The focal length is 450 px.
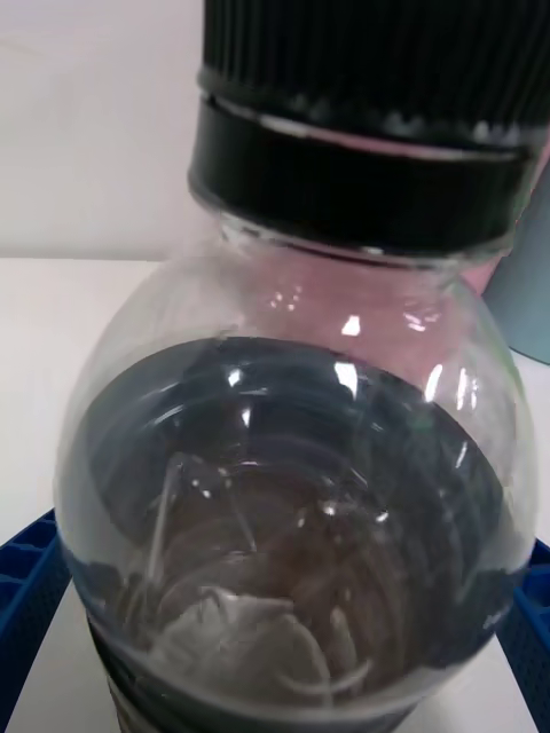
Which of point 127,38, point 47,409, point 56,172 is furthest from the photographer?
point 56,172

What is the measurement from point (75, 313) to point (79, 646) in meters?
0.213

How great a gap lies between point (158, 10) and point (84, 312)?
0.195 meters

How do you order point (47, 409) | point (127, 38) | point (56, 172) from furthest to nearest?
1. point (56, 172)
2. point (127, 38)
3. point (47, 409)

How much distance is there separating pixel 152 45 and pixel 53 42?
61mm

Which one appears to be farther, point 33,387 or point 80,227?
point 80,227

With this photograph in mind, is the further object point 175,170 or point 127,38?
point 175,170

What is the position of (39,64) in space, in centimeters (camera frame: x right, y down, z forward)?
(-14.9, -19.4, 28.5)

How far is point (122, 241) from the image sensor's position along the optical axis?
0.362 meters

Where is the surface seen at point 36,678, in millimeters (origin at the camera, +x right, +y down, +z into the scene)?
(-75, 98, 141)

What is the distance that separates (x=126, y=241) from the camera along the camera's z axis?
14.29 inches

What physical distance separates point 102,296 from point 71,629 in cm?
22.7

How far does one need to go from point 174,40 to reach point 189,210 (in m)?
0.110

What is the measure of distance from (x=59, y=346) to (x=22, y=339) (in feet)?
0.081

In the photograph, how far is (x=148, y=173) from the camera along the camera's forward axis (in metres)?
0.335

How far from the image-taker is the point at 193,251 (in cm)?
36.2

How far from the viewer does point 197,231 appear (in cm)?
36.8

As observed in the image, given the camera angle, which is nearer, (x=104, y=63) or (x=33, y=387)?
(x=33, y=387)

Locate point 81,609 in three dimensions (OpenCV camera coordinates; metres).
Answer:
(-0.069, 0.087, 0.160)

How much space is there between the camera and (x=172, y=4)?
0.908ft

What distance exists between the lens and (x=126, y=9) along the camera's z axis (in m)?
0.275

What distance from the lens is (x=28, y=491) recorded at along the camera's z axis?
195 millimetres

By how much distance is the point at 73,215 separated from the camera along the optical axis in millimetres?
345
